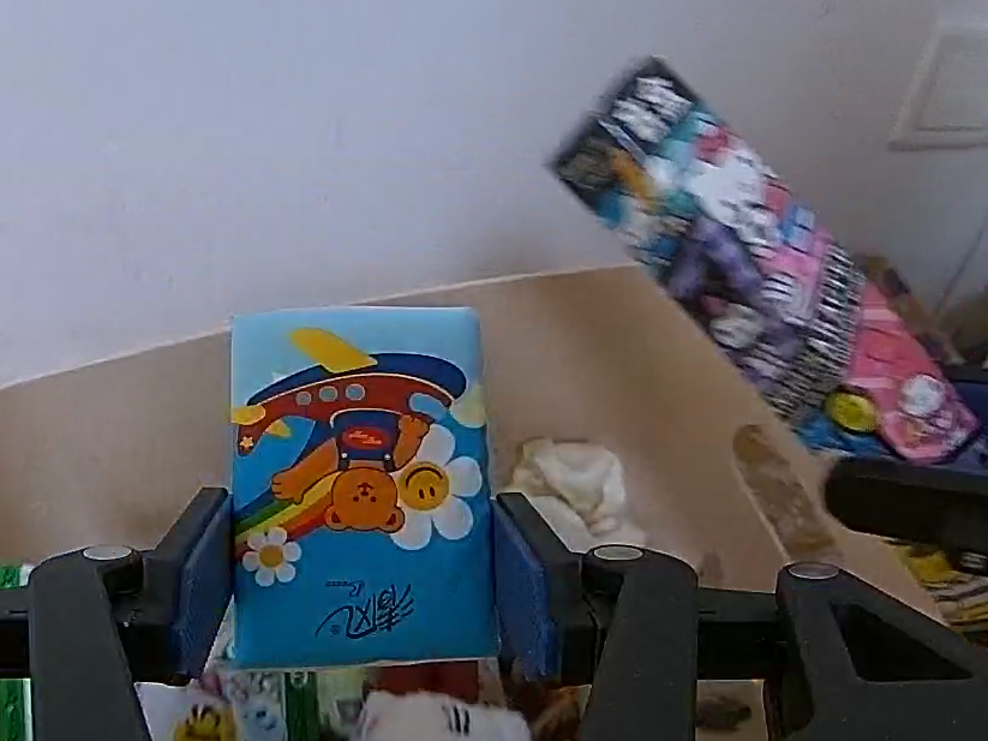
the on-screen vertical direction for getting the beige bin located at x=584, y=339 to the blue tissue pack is down
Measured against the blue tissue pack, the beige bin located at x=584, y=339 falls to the right in the image.
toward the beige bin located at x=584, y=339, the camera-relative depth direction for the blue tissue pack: farther
